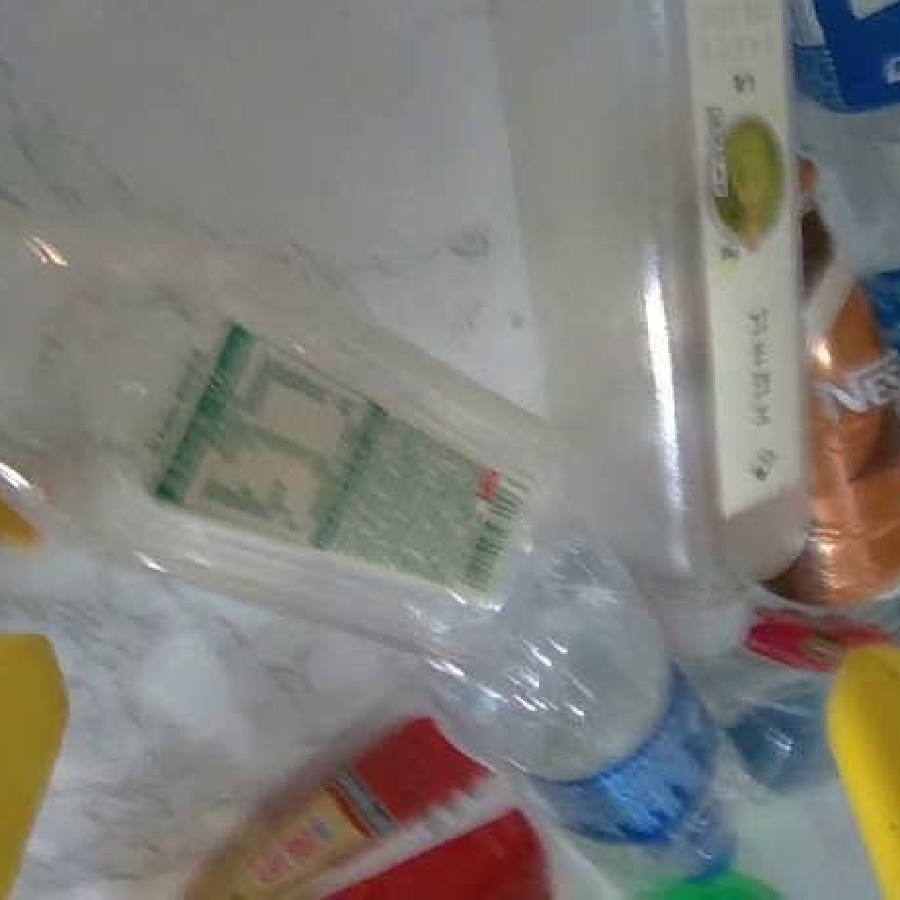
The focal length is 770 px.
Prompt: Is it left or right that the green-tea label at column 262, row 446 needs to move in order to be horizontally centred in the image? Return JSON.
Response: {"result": "right"}

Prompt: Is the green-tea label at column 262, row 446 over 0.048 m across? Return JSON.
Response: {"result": false}

